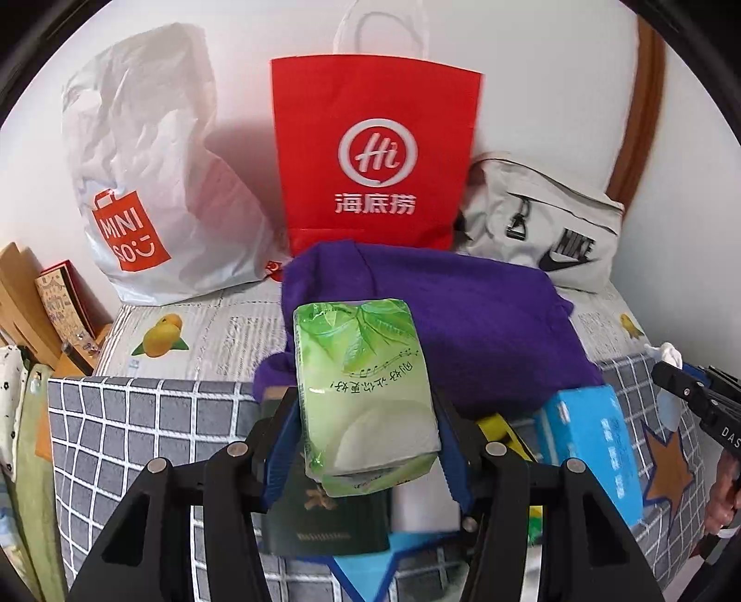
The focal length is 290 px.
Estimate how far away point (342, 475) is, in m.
0.090
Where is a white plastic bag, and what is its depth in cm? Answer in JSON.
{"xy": [173, 226], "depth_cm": 21.8}
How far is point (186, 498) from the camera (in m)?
0.062
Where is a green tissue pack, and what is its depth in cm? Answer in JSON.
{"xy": [369, 419], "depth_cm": 9.9}
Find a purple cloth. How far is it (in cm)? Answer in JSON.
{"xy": [498, 337], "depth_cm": 31.3}
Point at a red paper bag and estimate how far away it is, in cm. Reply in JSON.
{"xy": [374, 134], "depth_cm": 25.8}
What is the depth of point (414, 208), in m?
0.332
